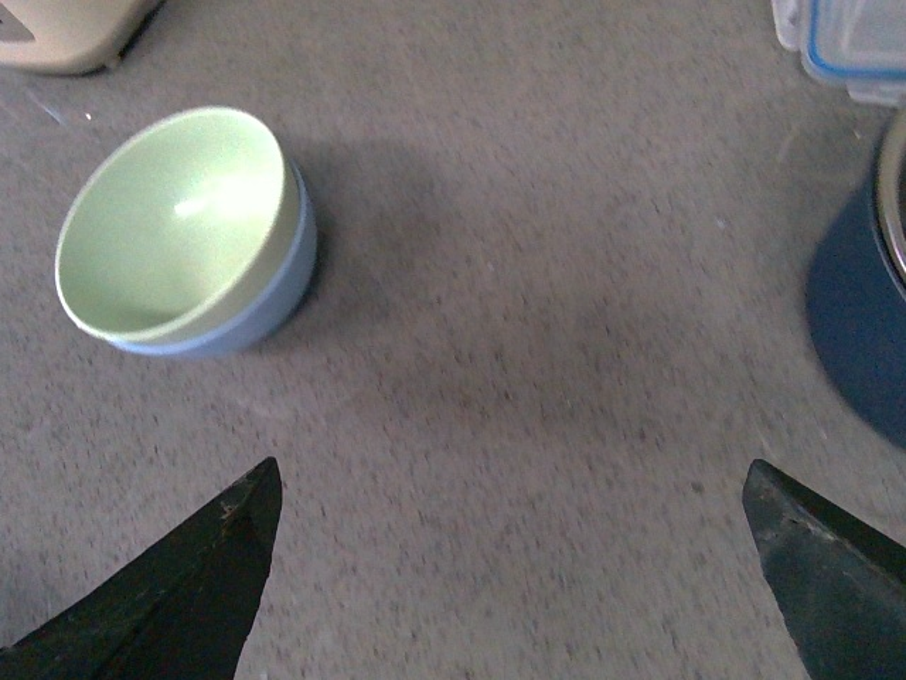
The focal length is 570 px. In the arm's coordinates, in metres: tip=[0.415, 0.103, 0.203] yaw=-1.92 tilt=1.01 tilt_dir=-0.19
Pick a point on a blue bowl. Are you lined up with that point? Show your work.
Blue bowl: pixel (278, 301)
Where the gripper would land, going straight down: (560, 566)
Gap right in the image ≈ -0.127 m
Gap up in the image ≈ 0.121 m
Image right, in the arm's axes = (cos(yaw), sin(yaw)) = (cos(-1.92), sin(-1.92)) = (-0.342, -0.940)
Image up, in the arm's axes = (-sin(yaw), cos(yaw)) = (0.940, -0.342)
Move = gap right × image right + gap up × image up = -0.127 × (-0.342, -0.940) + 0.121 × (0.940, -0.342) = (0.157, 0.078) m
Target = tip + move = (0.415, 0.103) + (0.157, 0.078) = (0.572, 0.181) m
Length of the move = √(0.157² + 0.078²) = 0.175 m
Lined up (within 0.02 m)? 0.175 ≥ 0.02, so no
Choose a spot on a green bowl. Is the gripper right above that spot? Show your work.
Green bowl: pixel (177, 230)
Where the gripper would land, going straight down: (560, 566)
Gap right in the image ≈ -0.212 m
Gap up in the image ≈ 0.189 m
Image right, in the arm's axes = (cos(yaw), sin(yaw)) = (cos(-1.92), sin(-1.92)) = (-0.342, -0.940)
Image up, in the arm's axes = (-sin(yaw), cos(yaw)) = (0.940, -0.342)
Move = gap right × image right + gap up × image up = -0.212 × (-0.342, -0.940) + 0.189 × (0.940, -0.342) = (0.250, 0.135) m
Target = tip + move = (0.415, 0.103) + (0.250, 0.135) = (0.665, 0.238) m
Length of the move = √(0.250² + 0.135²) = 0.284 m
Lined up (within 0.02 m)? 0.284 ≥ 0.02, so no
